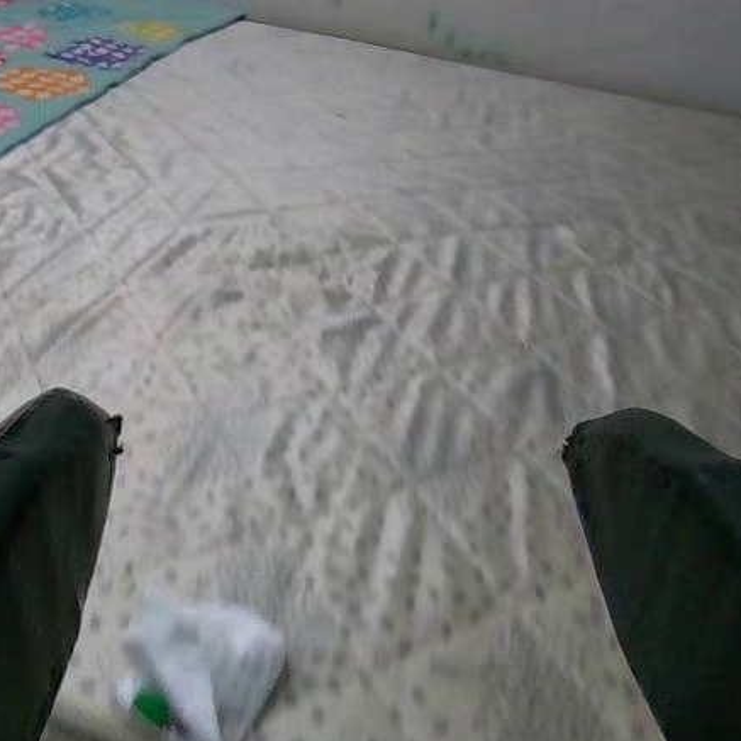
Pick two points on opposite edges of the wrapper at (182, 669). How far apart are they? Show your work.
Actual span ≈ 7.2 cm
Opposite edges: (125, 639), (260, 711)
Span in pixels = sqrt((260 - 125)^2 + (711 - 639)^2) = 153 px
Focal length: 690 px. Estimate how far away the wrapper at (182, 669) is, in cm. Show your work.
Depth = focal length * actual span / span in pixels = 690 * 7.2 / 153 = 32.5 cm
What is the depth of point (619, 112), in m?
1.14
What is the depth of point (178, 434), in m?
0.47
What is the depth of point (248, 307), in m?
0.59
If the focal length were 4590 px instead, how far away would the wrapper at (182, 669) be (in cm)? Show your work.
Depth = focal length * actual span / span in pixels = 4590 * 7.2 / 153 = 216.0 cm
